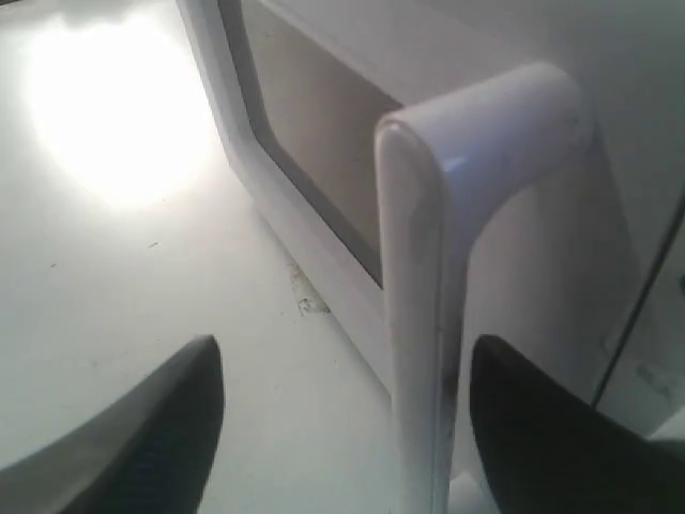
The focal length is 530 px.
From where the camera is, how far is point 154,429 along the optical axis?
3.21 inches

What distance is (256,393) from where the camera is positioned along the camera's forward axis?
286 mm

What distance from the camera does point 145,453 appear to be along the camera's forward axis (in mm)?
76

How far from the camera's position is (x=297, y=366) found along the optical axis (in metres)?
0.294

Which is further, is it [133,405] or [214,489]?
[214,489]

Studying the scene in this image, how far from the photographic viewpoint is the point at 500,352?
0.104 metres

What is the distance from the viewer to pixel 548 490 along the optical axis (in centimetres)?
8.0

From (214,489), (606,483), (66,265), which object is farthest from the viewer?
(66,265)

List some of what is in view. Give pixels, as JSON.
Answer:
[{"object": "handle", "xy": [419, 321]}]

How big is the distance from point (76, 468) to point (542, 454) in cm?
6.7

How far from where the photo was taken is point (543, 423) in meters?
0.082

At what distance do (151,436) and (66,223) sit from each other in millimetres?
368

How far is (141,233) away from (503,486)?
33.7cm

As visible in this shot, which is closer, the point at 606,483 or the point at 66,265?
the point at 606,483

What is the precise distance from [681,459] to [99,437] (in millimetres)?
82

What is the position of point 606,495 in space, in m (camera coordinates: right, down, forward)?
(0.031, 0.031, 0.062)

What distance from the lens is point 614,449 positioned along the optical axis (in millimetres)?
72

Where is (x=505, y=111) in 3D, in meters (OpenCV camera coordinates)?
(0.026, -0.019, 0.083)
